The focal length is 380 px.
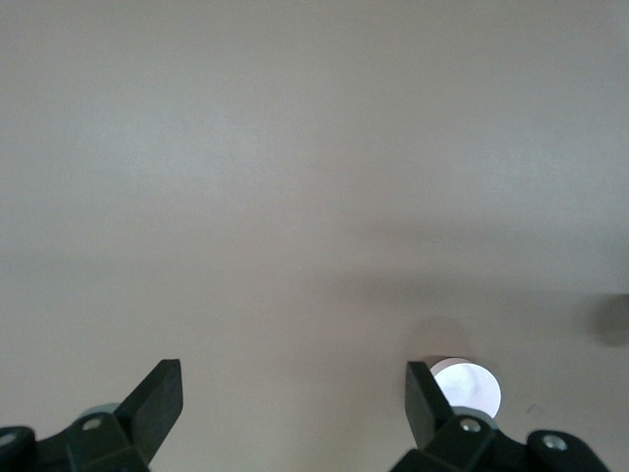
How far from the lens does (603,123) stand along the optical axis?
570 millimetres

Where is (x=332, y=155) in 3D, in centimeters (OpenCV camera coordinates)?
(2.3, -12.7, 57.4)

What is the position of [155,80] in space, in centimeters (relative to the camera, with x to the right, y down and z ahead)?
(-23.9, -23.6, 55.8)

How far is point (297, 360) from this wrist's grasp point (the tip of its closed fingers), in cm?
47.2

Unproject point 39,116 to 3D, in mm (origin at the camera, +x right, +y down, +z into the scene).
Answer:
(-415, -185, 564)

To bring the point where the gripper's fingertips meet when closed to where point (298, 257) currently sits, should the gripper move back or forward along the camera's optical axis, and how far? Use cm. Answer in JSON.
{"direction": "forward", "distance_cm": 43.0}

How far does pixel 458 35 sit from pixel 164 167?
477 mm

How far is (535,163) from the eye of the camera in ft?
1.895

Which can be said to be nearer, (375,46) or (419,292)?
(375,46)

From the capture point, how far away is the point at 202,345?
0.613 metres

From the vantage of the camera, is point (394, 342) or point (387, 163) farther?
point (394, 342)

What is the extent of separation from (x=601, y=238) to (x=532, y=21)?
0.347m

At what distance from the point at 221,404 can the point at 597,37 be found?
0.807 m

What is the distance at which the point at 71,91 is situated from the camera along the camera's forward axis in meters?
0.559

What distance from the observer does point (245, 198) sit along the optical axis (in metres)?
0.582

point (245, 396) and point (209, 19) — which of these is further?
point (245, 396)

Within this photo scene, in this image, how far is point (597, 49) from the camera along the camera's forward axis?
557 mm

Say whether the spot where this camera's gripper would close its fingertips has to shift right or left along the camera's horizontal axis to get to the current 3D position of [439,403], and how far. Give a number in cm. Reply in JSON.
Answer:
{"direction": "right", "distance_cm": 4.8}

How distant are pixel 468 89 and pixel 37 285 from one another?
0.730 m

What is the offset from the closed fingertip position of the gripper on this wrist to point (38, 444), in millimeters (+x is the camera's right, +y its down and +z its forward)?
(-65, -7, -62)

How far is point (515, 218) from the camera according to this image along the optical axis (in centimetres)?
58.8

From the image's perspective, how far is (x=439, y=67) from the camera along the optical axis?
1.832ft

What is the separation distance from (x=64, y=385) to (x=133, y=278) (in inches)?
8.66

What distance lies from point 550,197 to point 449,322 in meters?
0.249

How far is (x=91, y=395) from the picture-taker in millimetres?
623
